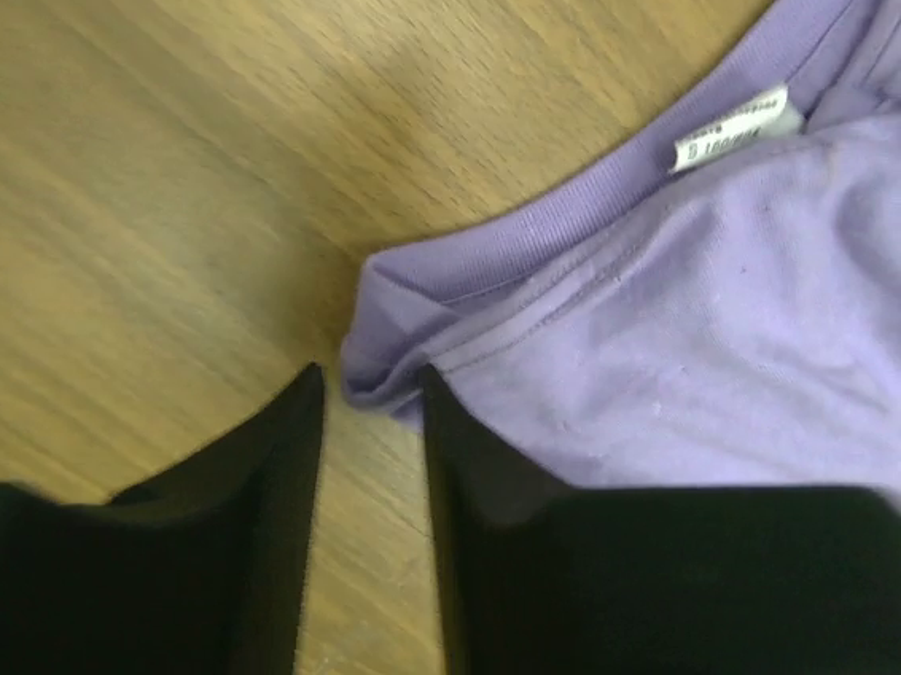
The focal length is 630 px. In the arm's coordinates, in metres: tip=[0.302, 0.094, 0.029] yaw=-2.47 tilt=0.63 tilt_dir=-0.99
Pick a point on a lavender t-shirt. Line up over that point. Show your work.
Lavender t-shirt: pixel (678, 325)
Spot straight below the gripper: (368, 368)
Error right in the picture ≈ 0.077 m
Error up in the picture ≈ 0.012 m
Picture right, in the arm's axes = (cos(yaw), sin(yaw)) = (cos(-2.47), sin(-2.47)) = (-0.783, -0.622)
Picture up, in the arm's axes = (-sin(yaw), cos(yaw)) = (0.622, -0.783)
Move = error right * picture right + error up * picture up = 0.077 * (-0.783, -0.622) + 0.012 * (0.622, -0.783) = (-0.053, -0.057) m
Goal = tip + move = (0.302, 0.094) + (-0.053, -0.057) = (0.249, 0.037) m
Length of the move = sqrt((-0.053)^2 + (-0.057)^2) = 0.078 m
Lined up before moving (within 0.02 m)? 0.078 >= 0.02, so no
